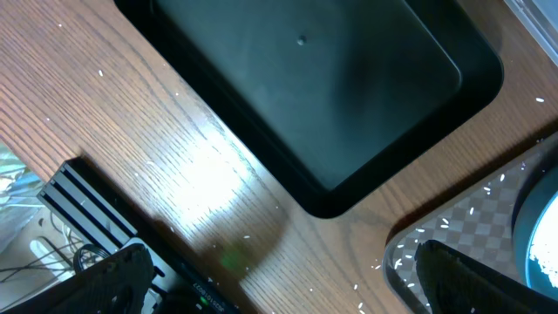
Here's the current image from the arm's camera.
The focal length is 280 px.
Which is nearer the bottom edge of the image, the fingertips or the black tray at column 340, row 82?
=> the fingertips
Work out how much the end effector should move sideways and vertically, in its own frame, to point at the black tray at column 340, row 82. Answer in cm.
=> 5.3 cm to the right, then 2.1 cm up
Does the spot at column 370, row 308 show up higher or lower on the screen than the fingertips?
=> lower
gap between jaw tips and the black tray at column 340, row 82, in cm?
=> roughly 19.6 cm
